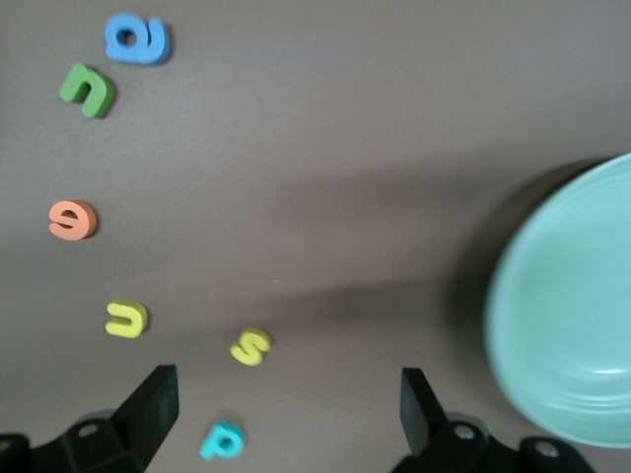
| Fingers up or down in cam image for the orange letter at pixel (x=73, y=217) | up |
| end effector lateral offset to the blue plate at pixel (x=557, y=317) | right by 17.0 centimetres |
| the blue plate approach depth from fingertips | 8.5 centimetres |
| the orange letter at pixel (x=73, y=217) sideways correction | left by 14.2 centimetres |
| gripper advance to level with the orange letter at pixel (x=73, y=217) | 8.4 centimetres |
